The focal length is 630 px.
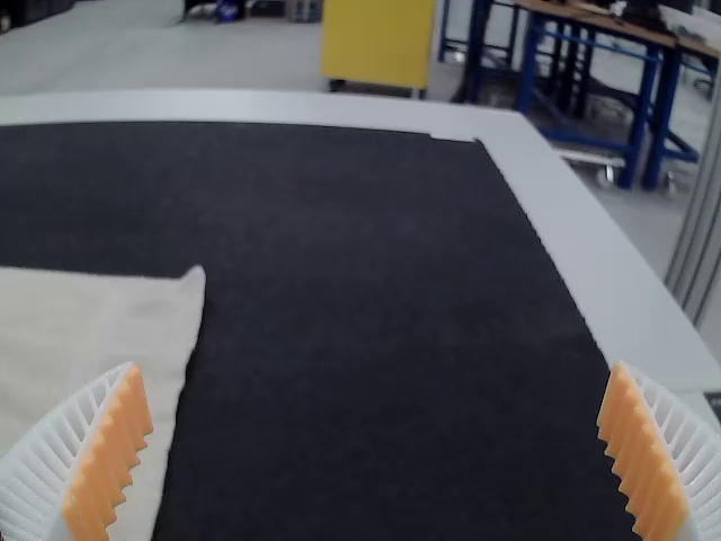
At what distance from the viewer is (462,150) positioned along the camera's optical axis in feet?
2.751

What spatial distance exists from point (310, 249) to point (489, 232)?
0.187 m

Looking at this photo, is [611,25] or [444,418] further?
[611,25]

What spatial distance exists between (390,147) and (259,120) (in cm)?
21.3

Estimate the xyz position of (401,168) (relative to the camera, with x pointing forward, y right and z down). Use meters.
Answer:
(0.748, 0.040, -0.141)

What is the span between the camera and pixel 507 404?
396 millimetres

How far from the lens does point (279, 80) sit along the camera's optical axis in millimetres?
3732

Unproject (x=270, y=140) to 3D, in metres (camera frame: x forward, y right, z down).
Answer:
(0.802, -0.130, -0.191)

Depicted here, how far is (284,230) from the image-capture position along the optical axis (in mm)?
580

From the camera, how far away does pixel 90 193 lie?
2.031 ft

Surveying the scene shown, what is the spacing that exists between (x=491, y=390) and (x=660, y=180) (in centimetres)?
340.2

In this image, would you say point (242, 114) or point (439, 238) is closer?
point (439, 238)

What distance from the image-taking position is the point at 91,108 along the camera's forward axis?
92.5 centimetres

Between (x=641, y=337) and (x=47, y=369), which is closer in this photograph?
(x=47, y=369)

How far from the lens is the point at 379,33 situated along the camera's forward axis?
339.9cm

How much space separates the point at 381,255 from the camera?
0.556 meters

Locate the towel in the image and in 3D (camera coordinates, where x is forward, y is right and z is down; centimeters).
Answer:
[96, 339], at (40.6, -19.6, 4.0)

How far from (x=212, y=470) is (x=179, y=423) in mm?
44
